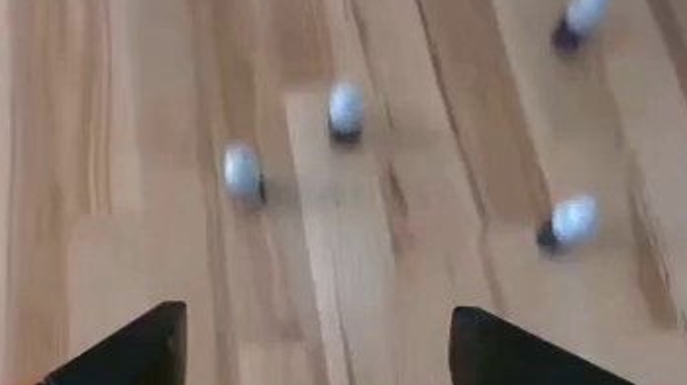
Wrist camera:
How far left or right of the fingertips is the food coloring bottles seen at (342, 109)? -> Should be 0.024 m right.
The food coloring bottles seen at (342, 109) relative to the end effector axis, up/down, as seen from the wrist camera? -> Shift 0.002 m up to line up.
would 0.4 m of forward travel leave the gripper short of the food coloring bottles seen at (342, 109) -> No.
